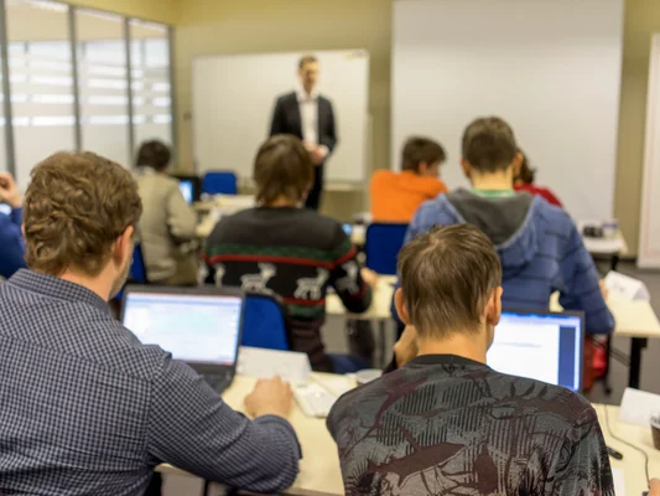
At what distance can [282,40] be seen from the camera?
784cm

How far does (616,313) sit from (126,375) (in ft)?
8.00

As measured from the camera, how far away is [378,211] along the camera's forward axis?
4570 millimetres

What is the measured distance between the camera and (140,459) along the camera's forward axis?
48.8 inches

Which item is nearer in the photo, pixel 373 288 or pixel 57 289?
pixel 57 289

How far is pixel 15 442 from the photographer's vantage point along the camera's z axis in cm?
117

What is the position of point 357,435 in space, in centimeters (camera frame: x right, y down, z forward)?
(4, 31, 119)

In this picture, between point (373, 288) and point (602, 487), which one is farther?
point (373, 288)

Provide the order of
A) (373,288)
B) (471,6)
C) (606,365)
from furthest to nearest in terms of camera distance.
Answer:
(471,6) > (606,365) > (373,288)

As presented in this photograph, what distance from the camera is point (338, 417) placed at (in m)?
1.27

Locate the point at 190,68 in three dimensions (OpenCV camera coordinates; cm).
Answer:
(-161, -206, 831)

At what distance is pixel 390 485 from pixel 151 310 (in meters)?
1.24

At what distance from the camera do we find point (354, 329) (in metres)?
3.92

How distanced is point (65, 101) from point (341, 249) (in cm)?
478

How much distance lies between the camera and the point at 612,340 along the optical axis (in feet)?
15.1

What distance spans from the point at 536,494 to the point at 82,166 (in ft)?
3.19

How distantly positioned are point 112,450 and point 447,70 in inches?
245

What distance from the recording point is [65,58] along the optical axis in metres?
6.45

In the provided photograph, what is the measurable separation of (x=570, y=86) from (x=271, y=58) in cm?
298

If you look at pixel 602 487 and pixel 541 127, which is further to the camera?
pixel 541 127

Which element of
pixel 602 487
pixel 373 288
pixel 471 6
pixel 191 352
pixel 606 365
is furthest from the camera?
pixel 471 6

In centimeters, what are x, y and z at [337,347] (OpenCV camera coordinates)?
(5, 65, 474)

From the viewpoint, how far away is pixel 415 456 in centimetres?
113
